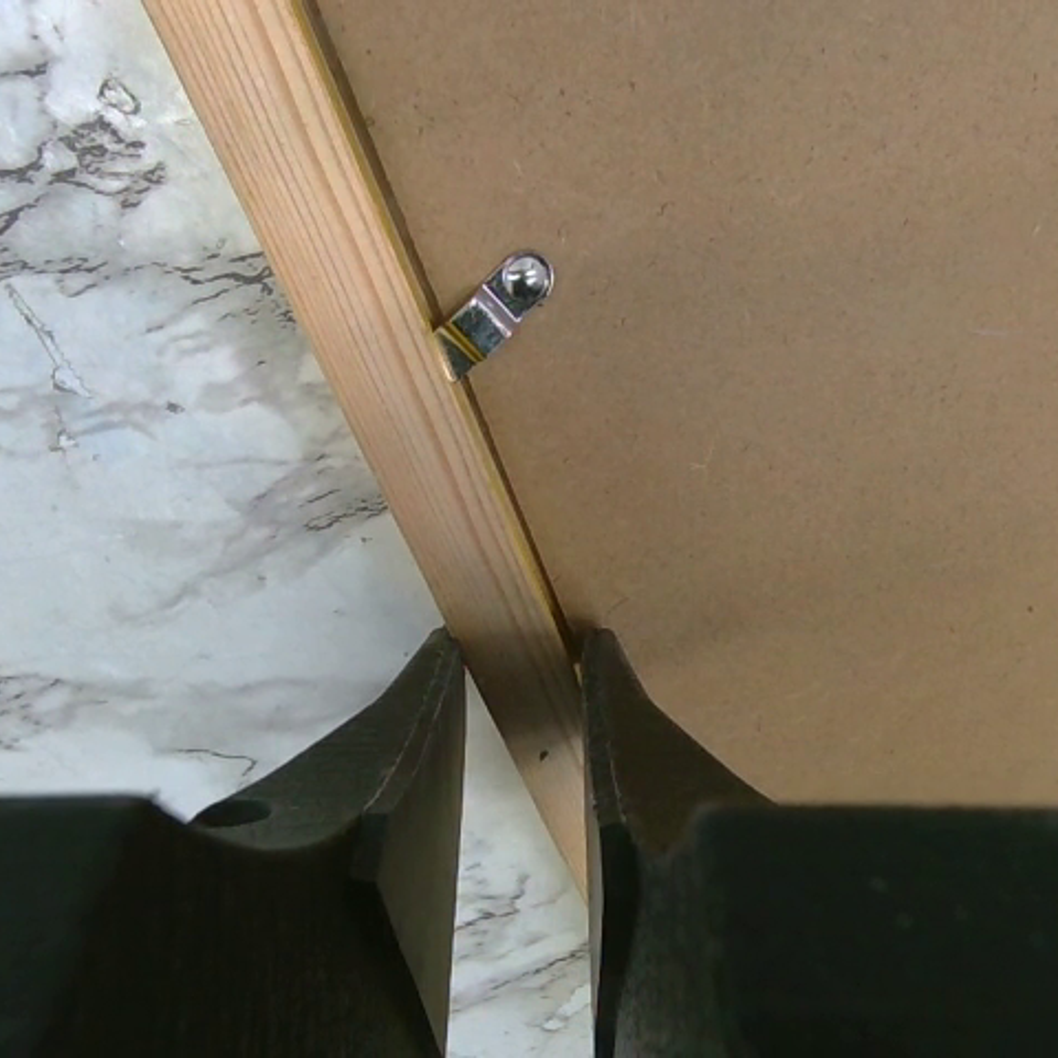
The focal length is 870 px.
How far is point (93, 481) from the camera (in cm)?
13.5
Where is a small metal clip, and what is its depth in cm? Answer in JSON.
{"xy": [516, 287], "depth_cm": 12.4}
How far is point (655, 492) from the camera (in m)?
0.140
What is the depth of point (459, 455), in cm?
12.4
